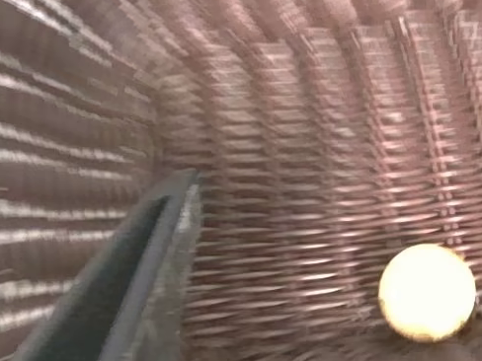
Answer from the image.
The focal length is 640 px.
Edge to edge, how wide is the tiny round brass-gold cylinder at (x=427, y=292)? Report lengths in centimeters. 3.9cm
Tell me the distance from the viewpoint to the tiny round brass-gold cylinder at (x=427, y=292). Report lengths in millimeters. 250mm
